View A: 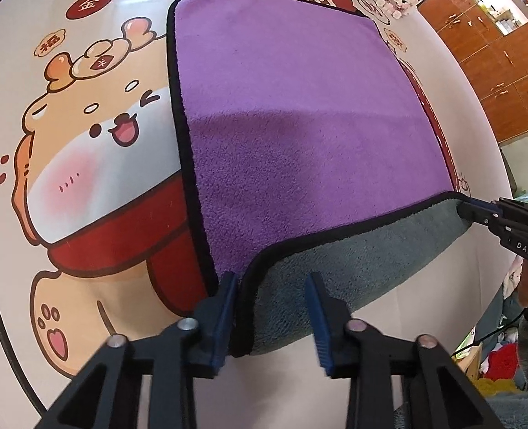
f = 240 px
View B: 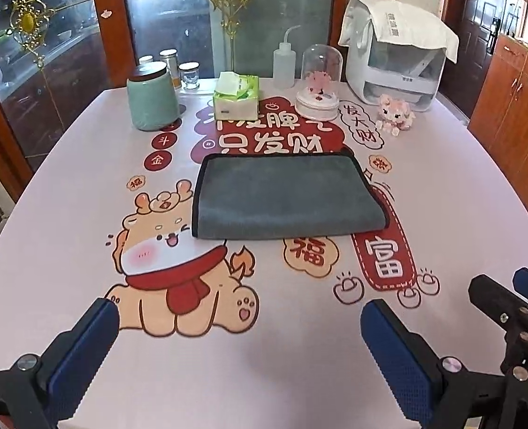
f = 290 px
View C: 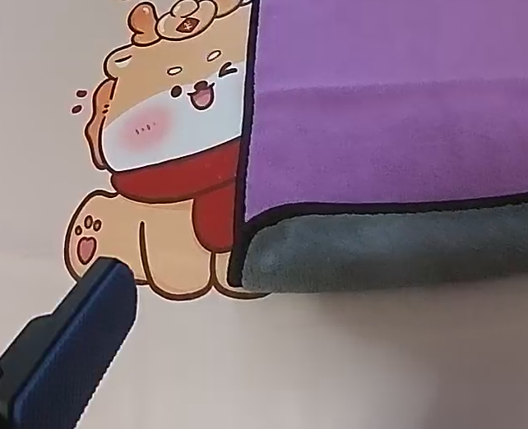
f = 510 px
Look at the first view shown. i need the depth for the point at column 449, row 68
37.0 cm.
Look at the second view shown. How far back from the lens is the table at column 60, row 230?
40.6 cm.
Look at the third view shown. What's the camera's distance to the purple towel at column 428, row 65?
34.0 cm.
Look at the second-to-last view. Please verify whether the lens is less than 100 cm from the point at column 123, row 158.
Yes.
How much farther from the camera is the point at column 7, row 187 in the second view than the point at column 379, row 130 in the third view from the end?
81.9 cm.
